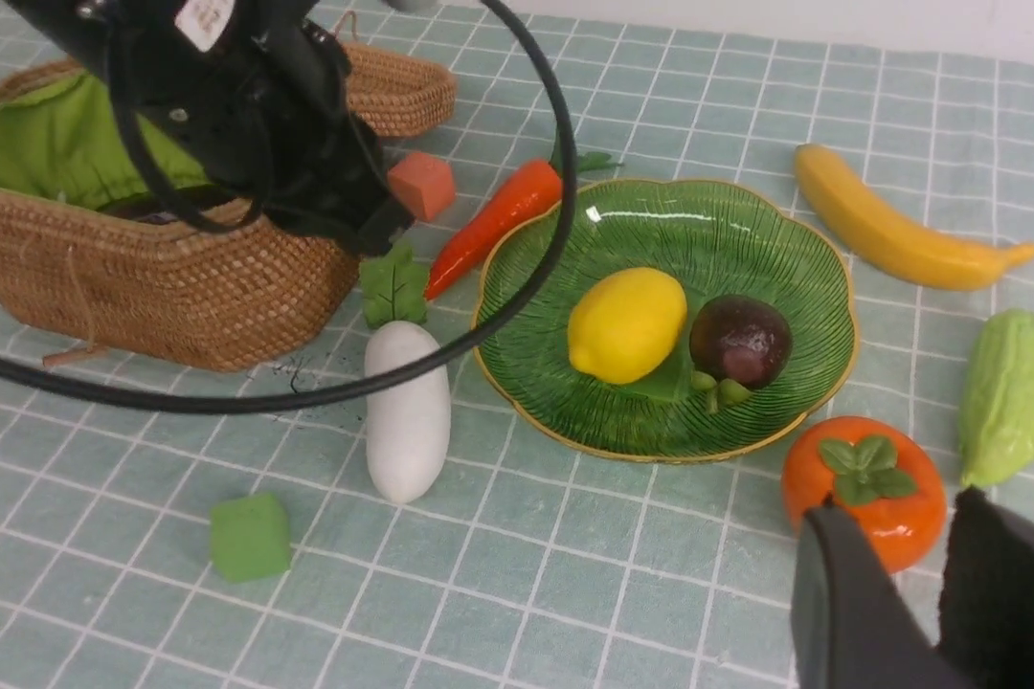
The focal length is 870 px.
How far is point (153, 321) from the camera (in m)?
0.565
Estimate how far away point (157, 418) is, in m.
0.590
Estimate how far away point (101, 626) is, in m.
0.498
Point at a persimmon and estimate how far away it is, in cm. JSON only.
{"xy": [854, 460], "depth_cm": 47.2}
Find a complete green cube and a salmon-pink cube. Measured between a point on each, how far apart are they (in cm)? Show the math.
Complete green cube: at (250, 524), depth ≈ 49.6 cm
Salmon-pink cube: at (420, 175), depth ≈ 68.0 cm
Gap across the image ≈ 24.8 cm
Depth gap = 68.0 - 49.6 = 18.4 cm
Straight-line distance = √(gap across the image² + depth gap²) = √(24.8² + 18.4²) = 30.9 cm
